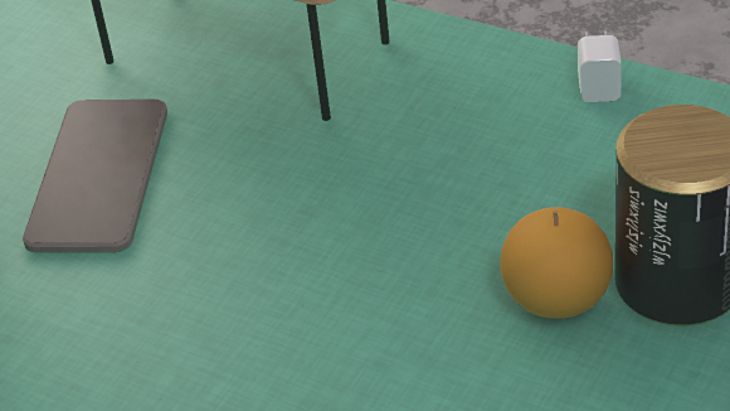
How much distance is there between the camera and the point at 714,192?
905 millimetres

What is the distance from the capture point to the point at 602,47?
111.7cm

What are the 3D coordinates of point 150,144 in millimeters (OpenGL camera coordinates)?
(-143, 41, -1128)

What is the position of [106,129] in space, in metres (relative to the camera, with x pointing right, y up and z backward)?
(-0.175, 0.051, -1.144)

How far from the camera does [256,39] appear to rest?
3.995ft

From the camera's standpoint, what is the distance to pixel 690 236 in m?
0.925

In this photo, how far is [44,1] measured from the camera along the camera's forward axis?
1277mm

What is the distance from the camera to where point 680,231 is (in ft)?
3.028

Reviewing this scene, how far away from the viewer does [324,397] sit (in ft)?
3.156

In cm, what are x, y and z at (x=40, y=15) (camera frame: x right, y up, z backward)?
(-24.2, 14.2, -126.4)

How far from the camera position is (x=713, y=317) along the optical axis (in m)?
0.971

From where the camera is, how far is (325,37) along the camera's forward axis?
1213mm
